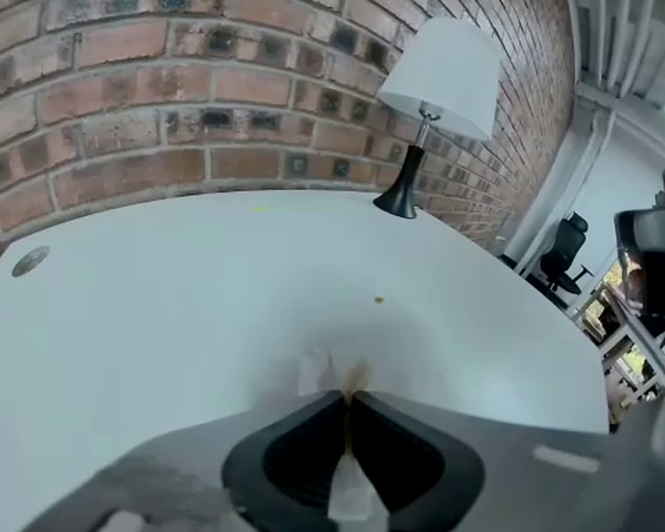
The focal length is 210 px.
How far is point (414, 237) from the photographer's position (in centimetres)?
33.4

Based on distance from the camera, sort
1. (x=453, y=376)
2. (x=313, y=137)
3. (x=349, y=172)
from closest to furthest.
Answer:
(x=453, y=376), (x=313, y=137), (x=349, y=172)

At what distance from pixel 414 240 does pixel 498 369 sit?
0.225 m

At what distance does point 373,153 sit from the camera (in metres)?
0.448

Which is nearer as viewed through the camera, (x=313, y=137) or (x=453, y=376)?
(x=453, y=376)

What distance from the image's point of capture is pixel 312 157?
38.1cm

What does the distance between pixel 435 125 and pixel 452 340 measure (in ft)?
1.443

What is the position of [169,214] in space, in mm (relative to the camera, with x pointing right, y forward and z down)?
(-216, 240, -73)

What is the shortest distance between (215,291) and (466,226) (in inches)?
48.39

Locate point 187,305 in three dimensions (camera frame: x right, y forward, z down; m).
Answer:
(-0.109, 0.138, 0.028)

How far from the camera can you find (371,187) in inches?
20.01

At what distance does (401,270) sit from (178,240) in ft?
0.827

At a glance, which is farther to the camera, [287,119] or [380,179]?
[380,179]

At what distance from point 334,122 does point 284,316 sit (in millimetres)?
373

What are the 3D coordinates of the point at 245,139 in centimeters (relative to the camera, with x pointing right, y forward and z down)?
(-13.6, 29.8, -20.2)

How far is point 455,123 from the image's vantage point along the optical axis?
0.992 feet

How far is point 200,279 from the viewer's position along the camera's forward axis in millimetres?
163

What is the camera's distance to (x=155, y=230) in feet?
0.676

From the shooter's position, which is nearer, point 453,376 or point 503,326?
point 453,376

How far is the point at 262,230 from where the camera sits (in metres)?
0.248

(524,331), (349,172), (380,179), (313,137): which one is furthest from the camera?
(380,179)

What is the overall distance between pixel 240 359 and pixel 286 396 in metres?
0.037

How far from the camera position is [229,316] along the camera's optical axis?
0.140m
